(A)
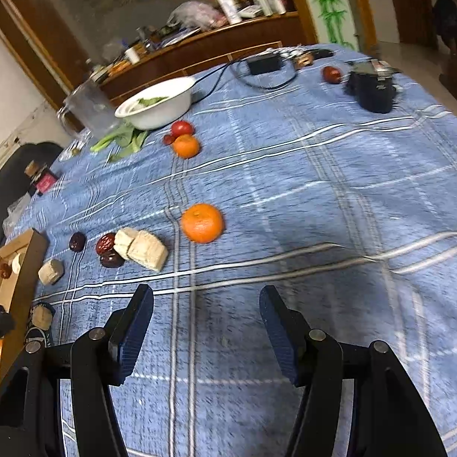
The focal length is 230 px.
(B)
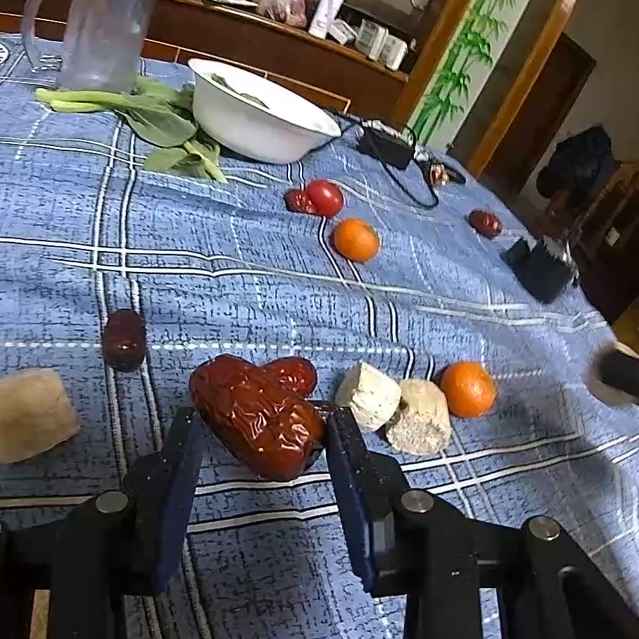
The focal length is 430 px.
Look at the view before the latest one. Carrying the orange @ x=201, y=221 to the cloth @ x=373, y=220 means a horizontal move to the right in the frame.
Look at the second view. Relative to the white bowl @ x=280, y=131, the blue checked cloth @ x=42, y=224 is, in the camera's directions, 137 millimeters left, 96 millimeters down and 111 millimeters back.
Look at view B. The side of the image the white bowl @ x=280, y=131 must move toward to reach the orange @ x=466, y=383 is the right.
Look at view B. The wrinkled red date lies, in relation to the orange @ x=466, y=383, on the left side of it in the image.
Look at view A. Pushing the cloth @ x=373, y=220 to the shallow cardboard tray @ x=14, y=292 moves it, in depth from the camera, farther
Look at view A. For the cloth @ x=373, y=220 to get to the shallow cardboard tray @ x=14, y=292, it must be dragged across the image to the left.
